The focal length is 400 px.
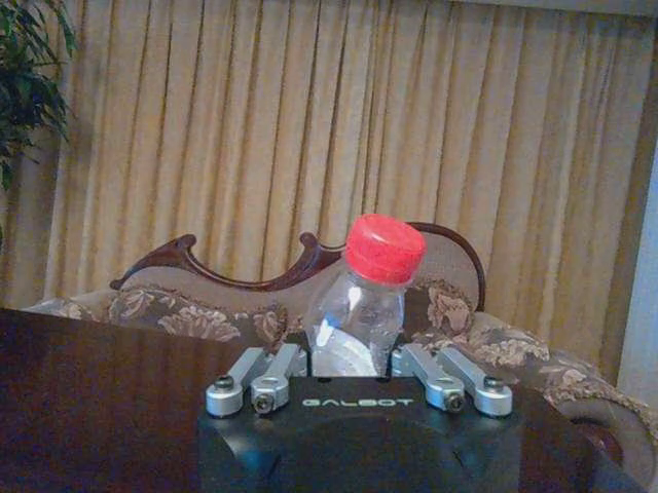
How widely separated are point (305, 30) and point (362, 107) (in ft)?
1.86

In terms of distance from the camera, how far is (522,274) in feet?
7.60

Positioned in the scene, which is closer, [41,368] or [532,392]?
[41,368]

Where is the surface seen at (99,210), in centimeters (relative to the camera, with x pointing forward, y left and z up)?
(245.1, 138.8, 24.2)

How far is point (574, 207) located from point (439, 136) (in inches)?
34.11

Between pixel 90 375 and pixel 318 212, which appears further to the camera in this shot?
pixel 318 212

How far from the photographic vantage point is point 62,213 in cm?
244.3

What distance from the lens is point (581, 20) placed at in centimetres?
223.5

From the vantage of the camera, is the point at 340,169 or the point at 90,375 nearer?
the point at 90,375

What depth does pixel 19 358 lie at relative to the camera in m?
0.50

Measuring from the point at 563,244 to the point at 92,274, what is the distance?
280.8 cm

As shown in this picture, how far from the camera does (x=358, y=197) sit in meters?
2.33

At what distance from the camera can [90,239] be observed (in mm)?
2445

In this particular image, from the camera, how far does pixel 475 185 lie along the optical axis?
2.31 m

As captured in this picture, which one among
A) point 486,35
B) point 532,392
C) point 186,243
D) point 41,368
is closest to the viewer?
point 41,368

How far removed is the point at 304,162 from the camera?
2333mm

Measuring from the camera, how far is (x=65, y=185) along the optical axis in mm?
2439

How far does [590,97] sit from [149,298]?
251.9 cm

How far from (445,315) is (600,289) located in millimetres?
1364

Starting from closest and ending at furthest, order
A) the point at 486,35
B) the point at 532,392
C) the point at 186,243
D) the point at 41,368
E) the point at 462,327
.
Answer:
the point at 41,368
the point at 532,392
the point at 462,327
the point at 186,243
the point at 486,35

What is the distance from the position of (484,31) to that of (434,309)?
1729 millimetres

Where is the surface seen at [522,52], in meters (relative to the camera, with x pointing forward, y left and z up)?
(2.260, -1.117, 1.116)

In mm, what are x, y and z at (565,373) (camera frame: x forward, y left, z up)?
(1000, -602, -311)
